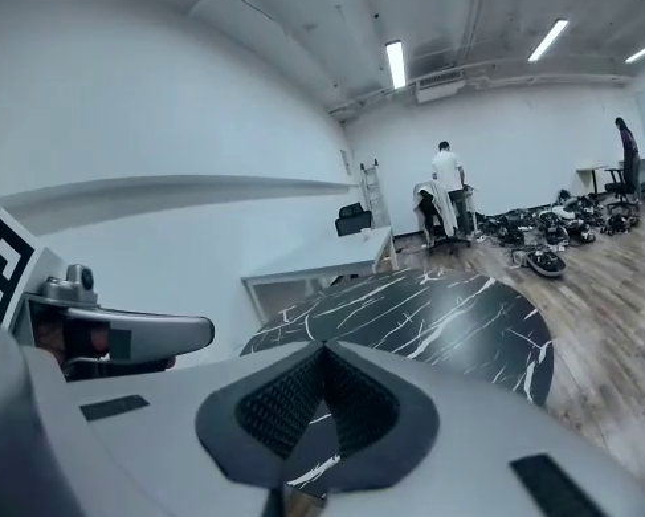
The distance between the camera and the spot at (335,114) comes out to 3.59m.
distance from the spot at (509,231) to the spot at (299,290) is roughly 3.08m
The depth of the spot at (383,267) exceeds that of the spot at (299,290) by 0.71m.
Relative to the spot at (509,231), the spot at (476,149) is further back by 0.79m.
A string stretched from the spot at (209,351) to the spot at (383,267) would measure 2.32m.
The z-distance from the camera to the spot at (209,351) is 1.11m.
